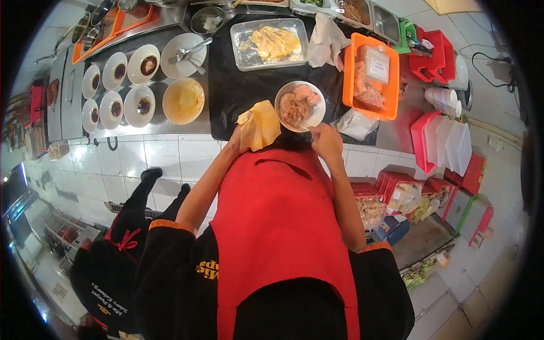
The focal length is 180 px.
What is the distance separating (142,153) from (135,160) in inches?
5.32

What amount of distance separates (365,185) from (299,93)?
5.282ft

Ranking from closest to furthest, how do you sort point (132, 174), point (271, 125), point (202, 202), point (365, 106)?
point (202, 202)
point (271, 125)
point (365, 106)
point (132, 174)

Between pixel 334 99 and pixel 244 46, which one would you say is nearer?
pixel 244 46

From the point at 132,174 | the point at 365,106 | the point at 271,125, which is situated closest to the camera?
the point at 271,125

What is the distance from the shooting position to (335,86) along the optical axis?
0.555 metres

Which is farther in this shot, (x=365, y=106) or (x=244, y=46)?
(x=365, y=106)

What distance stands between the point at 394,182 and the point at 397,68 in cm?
148.9

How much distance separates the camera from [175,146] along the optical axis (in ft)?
4.627

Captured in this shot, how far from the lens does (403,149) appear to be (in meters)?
0.681

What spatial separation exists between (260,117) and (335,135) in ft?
0.749

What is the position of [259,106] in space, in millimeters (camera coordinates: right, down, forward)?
(-28, -194, 503)

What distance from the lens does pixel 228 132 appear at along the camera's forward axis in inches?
23.75

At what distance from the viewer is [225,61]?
1.636ft

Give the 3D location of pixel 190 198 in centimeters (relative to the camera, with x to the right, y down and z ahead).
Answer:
(-20.4, 7.2, 42.3)

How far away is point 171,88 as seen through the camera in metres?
0.489

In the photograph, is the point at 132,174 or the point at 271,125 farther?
the point at 132,174

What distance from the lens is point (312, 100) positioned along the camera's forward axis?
53.3cm

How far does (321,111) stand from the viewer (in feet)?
1.799

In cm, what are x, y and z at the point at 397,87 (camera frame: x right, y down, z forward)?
(49.8, -32.1, 47.9)

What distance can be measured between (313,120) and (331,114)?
9.9 cm

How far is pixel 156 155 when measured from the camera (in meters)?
1.426

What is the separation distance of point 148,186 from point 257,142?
1.234 meters
